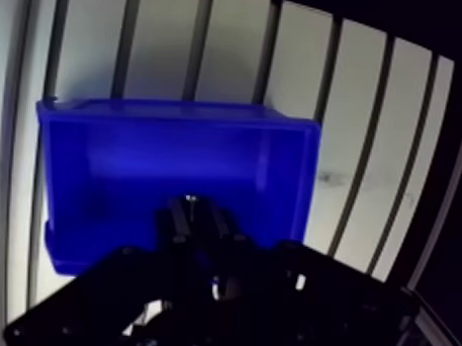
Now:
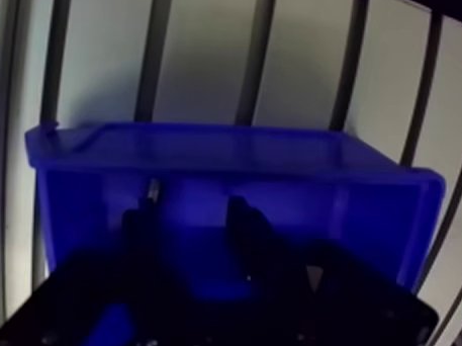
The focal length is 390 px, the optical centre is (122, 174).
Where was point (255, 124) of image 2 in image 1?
[197, 100]
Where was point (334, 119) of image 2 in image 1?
[255, 97]
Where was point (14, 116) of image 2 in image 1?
[23, 95]
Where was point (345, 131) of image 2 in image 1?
[264, 104]
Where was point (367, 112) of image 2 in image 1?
[281, 91]
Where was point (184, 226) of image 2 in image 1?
[146, 175]
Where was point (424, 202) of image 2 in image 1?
[308, 142]
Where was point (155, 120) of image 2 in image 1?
[125, 97]
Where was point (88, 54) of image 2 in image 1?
[78, 50]
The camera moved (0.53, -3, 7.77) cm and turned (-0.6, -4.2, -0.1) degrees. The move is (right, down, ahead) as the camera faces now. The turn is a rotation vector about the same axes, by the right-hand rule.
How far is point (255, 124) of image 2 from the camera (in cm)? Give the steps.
In image 1: (197, 100)
Lens distortion: too large to triangulate
Depth ~ 18.4 cm
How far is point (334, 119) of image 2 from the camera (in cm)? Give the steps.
In image 1: (255, 97)
Lens distortion: too large to triangulate
Depth ~ 18.0 cm
